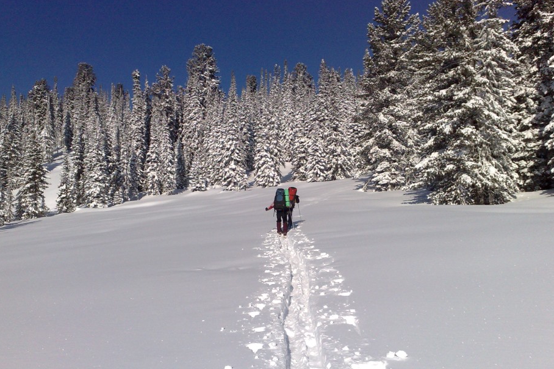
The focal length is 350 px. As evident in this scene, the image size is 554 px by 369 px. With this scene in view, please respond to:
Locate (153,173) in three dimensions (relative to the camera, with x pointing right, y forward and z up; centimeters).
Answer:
(-1977, 5637, 179)

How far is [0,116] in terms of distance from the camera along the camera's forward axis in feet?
256

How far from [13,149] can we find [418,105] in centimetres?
5597

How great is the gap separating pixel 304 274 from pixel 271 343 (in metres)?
3.31

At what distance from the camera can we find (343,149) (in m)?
50.4

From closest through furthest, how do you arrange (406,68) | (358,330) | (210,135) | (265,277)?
(358,330) < (265,277) < (406,68) < (210,135)

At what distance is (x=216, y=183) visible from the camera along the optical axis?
54.2 m

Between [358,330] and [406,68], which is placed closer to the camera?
[358,330]

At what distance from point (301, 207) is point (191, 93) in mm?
56570

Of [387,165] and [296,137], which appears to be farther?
[296,137]

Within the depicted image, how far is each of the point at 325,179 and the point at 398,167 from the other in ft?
79.9

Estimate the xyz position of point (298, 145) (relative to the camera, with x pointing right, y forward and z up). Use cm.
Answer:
(334, 5379, 603)

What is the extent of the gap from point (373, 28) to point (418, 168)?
547 inches

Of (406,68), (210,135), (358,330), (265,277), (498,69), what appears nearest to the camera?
(358,330)

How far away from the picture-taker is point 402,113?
977 inches

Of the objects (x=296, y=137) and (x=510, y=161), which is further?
(x=296, y=137)

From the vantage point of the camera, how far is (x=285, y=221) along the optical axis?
1247cm

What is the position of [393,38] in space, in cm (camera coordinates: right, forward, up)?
(883, 2648, 1103)

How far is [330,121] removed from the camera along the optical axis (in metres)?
49.2

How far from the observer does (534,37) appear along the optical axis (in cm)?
1918

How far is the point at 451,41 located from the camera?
18.1 m

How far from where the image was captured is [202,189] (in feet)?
179

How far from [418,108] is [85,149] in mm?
48359
